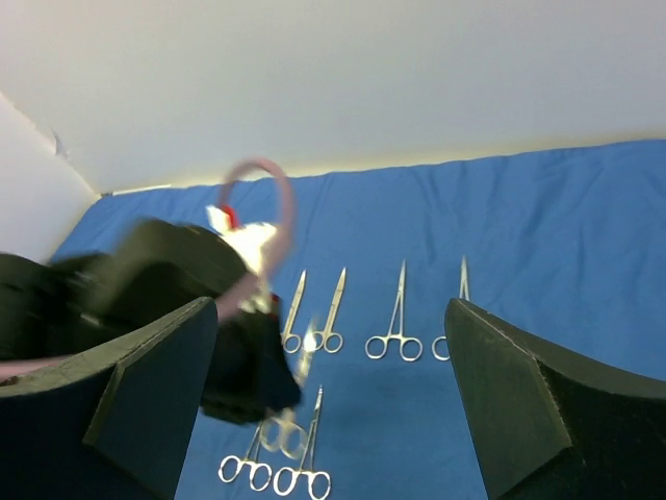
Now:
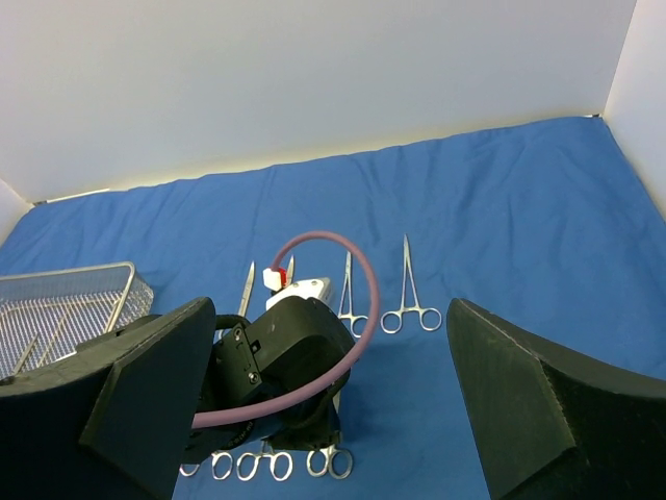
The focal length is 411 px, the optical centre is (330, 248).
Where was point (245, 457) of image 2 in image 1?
[283, 472]
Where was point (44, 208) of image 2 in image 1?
[109, 200]
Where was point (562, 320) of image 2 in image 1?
[637, 366]
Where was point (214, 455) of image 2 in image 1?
[252, 465]
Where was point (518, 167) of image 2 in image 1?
[594, 191]
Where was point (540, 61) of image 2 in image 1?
[629, 78]
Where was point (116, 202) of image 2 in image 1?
[175, 199]
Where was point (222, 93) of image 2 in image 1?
[285, 99]
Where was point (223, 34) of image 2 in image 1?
[291, 41]
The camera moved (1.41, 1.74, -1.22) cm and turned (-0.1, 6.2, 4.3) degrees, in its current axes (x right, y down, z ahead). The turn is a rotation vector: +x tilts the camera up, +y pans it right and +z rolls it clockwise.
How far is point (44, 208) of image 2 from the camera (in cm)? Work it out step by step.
In image 1: (109, 200)
Lens distortion: small
Without the rotation = (109, 200) rotated by (0.1, -6.2, -4.3) degrees = (45, 216)
Shift in y = 216 − 208 = 8 px, too small to triangulate
Depth by eye ≈ 90.0 cm
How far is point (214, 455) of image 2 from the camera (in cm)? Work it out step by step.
In image 1: (252, 465)
Lens distortion: small
Without the rotation = (252, 465) rotated by (0.1, -6.2, -4.3) degrees = (222, 476)
Shift in y = 476 − 455 = 21 px
Pixels from centre = 476 − 248 = 228 px
Depth = (focal length × move down − pixels from centre × move ahead) ÷ shift = (411 × 1.74 − 228 × (-1.22)) ÷ 21 = (715.14 − (-278.16)) ÷ 21 = 993.3 ÷ 21 = 47.3 cm
